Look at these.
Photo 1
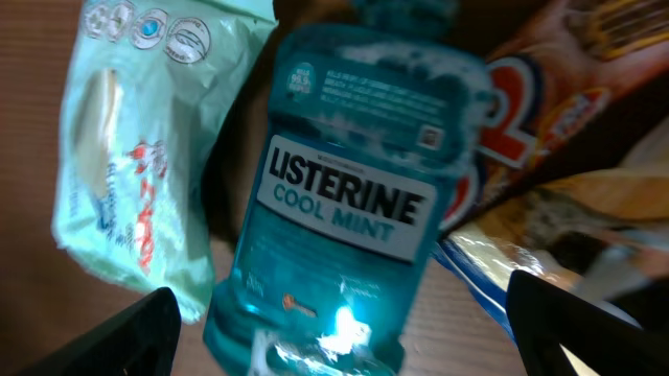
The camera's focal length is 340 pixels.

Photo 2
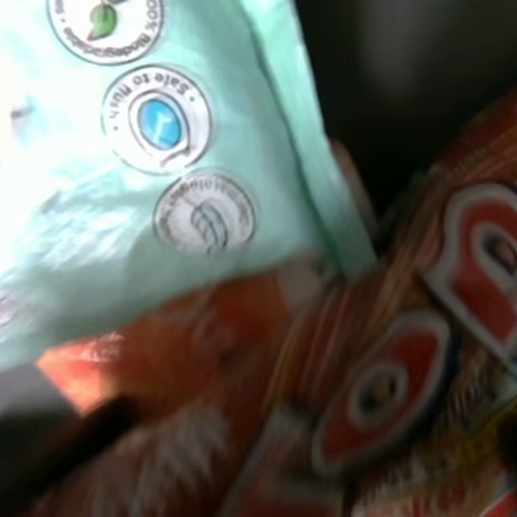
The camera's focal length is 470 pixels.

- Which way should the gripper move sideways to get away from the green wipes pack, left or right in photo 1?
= right
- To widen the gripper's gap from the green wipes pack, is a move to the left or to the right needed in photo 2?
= right
